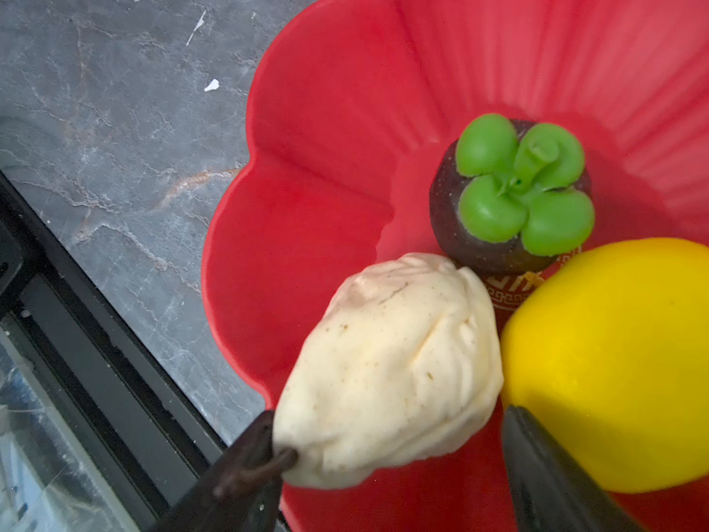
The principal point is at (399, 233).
**Measured from the gripper fingertips, where does the yellow lemon sit? Use mm and the camera axes x right, y down, z forward, and give x, y, z.**
(71, -18, -3)

